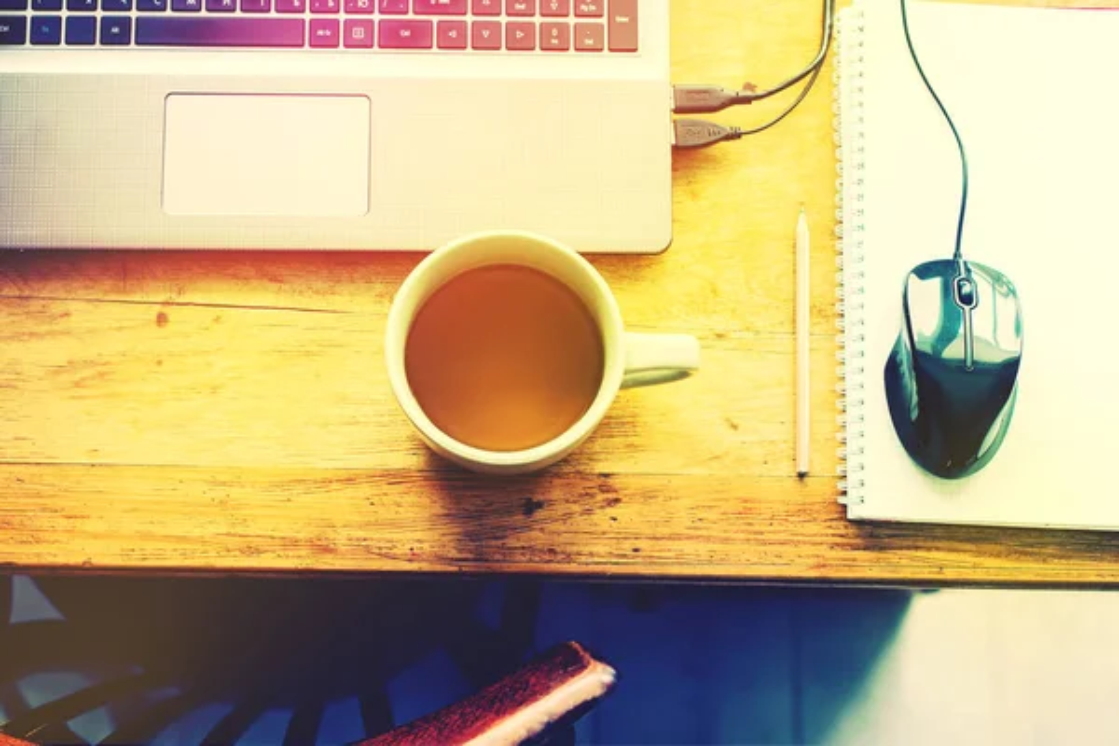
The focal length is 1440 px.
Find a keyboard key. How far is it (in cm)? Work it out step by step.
Position in the image: (219, 32)
Edge pixels: (137, 30), (303, 32)
Size in pixels = √((303 - 137)² + (32 - 30)²) = 166 px
True size ≈ 7.9 cm
Depth = focal length · true size / size in pixels = 1440 · 7.9 / 166 = 68.5 cm
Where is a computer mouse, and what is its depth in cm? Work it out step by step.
Position in the image: (955, 366)
Edge pixels: (946, 478), (963, 260)
Size in pixels = √((963 - 946)² + (478 - 260)²) = 219 px
True size ≈ 10.0 cm
Depth = focal length · true size / size in pixels = 1440 · 10.0 / 219 = 65.8 cm
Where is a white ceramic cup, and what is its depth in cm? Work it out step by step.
Position in the image: (597, 299)
Edge pixels: (388, 321), (698, 366)
Size in pixels = √((698 - 388)² + (366 - 321)²) = 313 px
True size ≈ 13.3 cm
Depth = focal length · true size / size in pixels = 1440 · 13.3 / 313 = 61.2 cm
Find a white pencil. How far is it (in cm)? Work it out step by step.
Position in the image: (802, 344)
Edge pixels: (802, 207), (802, 476)
Size in pixels = 476 - 207 = 269 px
True size ≈ 13.0 cm
Depth = focal length · true size / size in pixels = 1440 · 13.0 / 269 = 69.6 cm
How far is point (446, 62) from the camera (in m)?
0.690
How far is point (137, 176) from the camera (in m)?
0.683
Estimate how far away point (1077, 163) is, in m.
0.704
